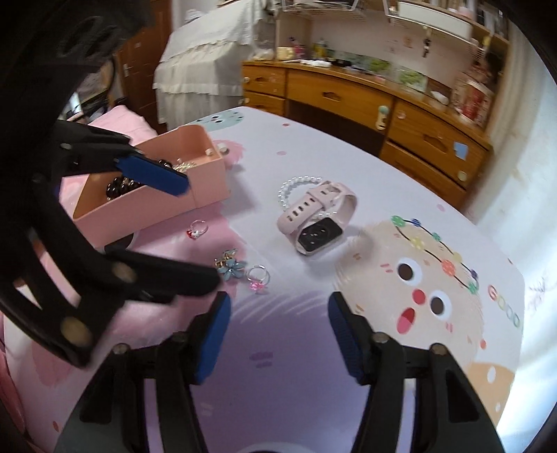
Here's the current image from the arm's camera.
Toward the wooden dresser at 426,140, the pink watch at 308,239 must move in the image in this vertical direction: up.
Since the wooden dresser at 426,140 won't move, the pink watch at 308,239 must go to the right in the image to meet it.
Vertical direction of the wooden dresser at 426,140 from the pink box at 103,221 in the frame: up
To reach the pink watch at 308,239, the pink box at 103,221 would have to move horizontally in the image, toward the right.
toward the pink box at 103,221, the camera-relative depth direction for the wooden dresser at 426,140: closer
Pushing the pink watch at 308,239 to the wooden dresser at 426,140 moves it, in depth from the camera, farther
